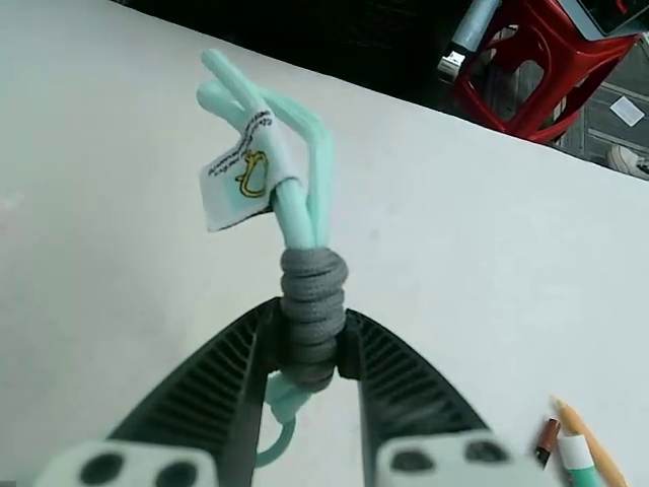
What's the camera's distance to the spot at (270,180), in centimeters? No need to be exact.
12 centimeters
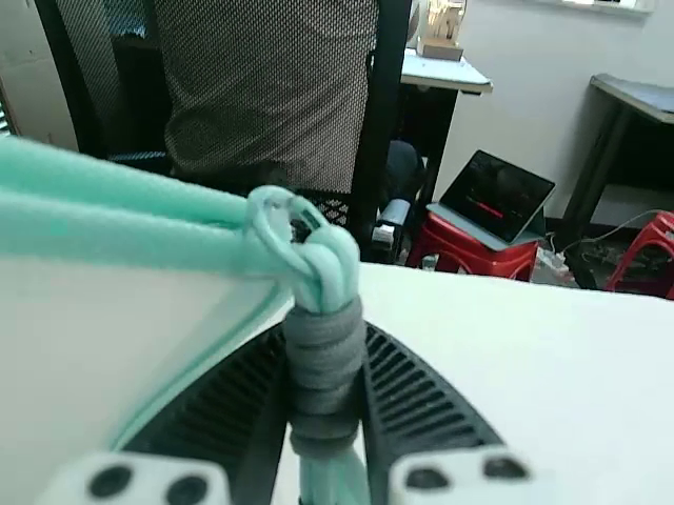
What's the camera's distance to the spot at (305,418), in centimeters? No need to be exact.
11 centimeters
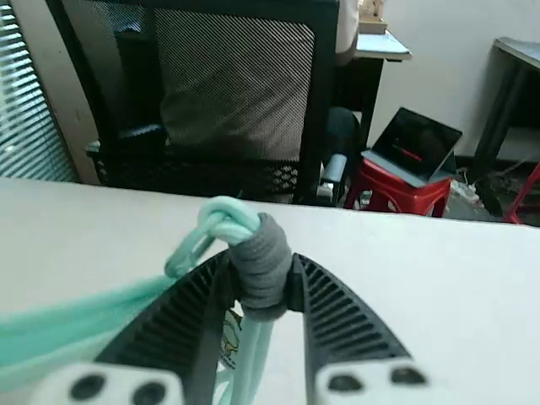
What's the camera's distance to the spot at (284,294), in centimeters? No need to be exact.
13 centimeters
